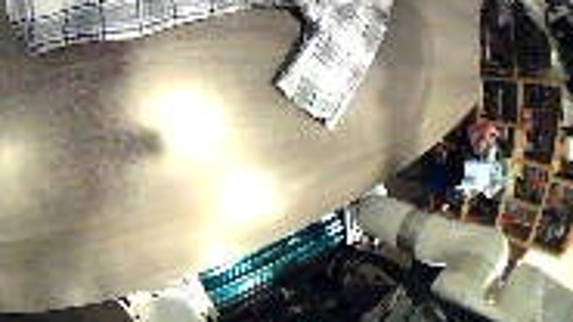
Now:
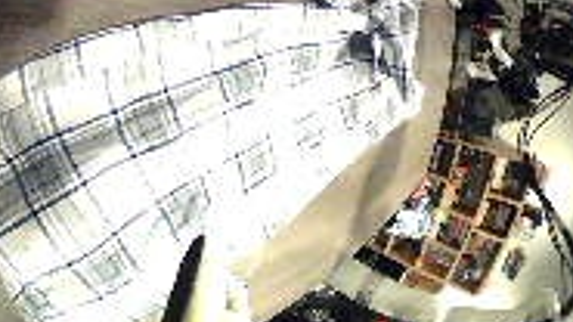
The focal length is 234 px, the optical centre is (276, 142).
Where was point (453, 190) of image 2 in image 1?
[524, 135]
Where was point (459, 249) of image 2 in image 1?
[539, 204]
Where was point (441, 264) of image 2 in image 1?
[521, 225]
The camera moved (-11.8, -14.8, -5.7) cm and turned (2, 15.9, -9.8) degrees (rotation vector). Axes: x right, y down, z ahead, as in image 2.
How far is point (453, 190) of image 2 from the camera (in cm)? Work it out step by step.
Same point in image 1: (524, 135)
Lens distortion: too large to triangulate
Estimated depth ~ 192.2 cm
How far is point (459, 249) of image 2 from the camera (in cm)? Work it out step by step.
Same point in image 1: (539, 204)
Lens distortion: too large to triangulate
Estimated depth ~ 185.3 cm
